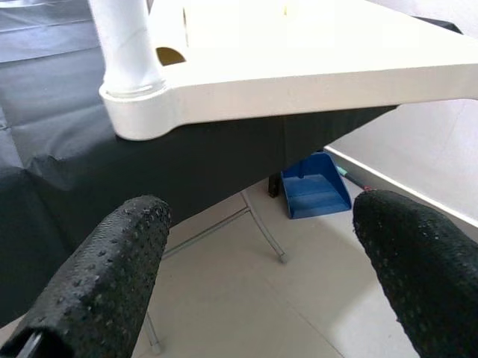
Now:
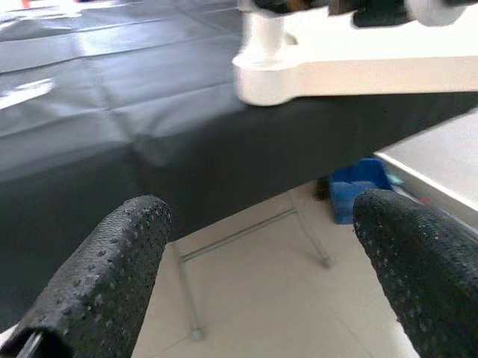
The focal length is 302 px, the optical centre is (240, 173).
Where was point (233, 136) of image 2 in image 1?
[150, 151]
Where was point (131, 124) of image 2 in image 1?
[29, 146]
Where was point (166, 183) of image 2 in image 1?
[77, 208]
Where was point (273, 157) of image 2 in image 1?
[198, 168]
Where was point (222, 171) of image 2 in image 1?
[142, 188]
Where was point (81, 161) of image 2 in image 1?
out of view
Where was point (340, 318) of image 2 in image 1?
[298, 312]
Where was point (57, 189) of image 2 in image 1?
out of view
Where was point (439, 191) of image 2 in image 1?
[382, 178]
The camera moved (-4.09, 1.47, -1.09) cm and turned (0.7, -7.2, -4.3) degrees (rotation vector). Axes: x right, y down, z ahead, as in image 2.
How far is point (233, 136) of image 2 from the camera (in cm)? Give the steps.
Same point in image 1: (150, 151)
Lens distortion: small
With the camera's turn undone = (150, 151) rotated by (-0.7, 7.2, 4.3) degrees = (192, 150)
Parallax in x = 192 − 233 = -41 px
Pixels from centre = 192 − 240 = -48 px
Depth = (focal length × move right − pixels from centre × move ahead) ÷ parallax = (302 × (-4.09) − (-48) × (-1.09)) ÷ (-41) = (-1235.18 − 52.32) ÷ (-41) = -1287.5 ÷ (-41) = 31.4 cm
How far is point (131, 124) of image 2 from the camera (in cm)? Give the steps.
Same point in image 1: (29, 146)
Lens distortion: small
With the camera's turn undone = (29, 146) rotated by (-0.7, 7.2, 4.3) degrees = (84, 138)
Parallax in x = 84 − 131 = -47 px
Pixels from centre = 84 − 240 = -156 px
Depth = (focal length × move right − pixels from centre × move ahead) ÷ parallax = (302 × (-4.09) − (-156) × (-1.09)) ÷ (-47) = (-1235.18 − 170.04) ÷ (-47) = -1405.22 ÷ (-47) = 29.9 cm
